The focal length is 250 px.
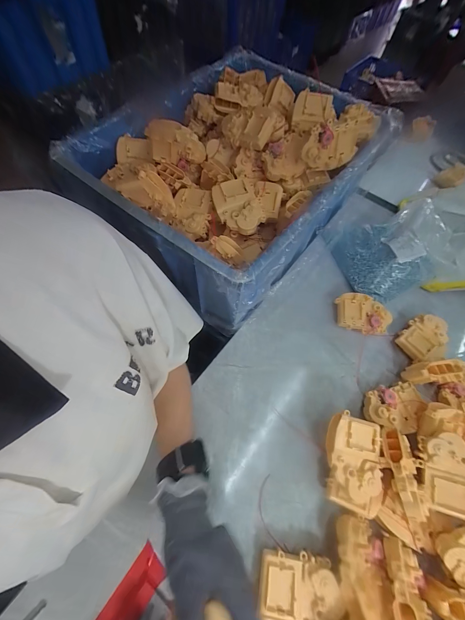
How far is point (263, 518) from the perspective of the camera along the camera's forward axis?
346 millimetres

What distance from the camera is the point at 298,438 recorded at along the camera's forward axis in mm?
393

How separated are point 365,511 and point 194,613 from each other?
0.854ft

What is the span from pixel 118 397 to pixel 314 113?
1.911 feet

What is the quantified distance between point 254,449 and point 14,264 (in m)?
0.374

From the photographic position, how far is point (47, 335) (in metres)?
0.168

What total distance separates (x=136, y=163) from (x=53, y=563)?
55.9 cm

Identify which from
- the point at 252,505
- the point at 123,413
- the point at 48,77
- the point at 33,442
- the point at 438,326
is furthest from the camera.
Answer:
the point at 48,77

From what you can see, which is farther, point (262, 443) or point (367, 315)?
point (367, 315)

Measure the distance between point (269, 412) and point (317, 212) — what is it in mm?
327

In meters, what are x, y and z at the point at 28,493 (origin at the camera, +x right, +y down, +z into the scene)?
(-0.143, 0.129, 0.175)

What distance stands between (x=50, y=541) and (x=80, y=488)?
68mm

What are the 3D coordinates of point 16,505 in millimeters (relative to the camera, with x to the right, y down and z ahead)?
(-150, 136, 173)

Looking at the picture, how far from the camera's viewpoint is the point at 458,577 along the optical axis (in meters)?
0.290

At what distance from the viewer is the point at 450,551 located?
296 mm

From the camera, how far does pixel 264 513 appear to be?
1.144 feet

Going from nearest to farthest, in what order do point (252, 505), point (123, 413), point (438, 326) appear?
point (123, 413) → point (252, 505) → point (438, 326)

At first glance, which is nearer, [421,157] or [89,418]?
[89,418]

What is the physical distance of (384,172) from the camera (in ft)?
2.643

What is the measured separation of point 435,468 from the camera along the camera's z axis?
0.336m

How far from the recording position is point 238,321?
43.6 centimetres

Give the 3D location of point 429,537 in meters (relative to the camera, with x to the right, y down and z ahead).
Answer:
(0.258, 0.299, 0.327)

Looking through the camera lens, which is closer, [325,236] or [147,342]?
[147,342]
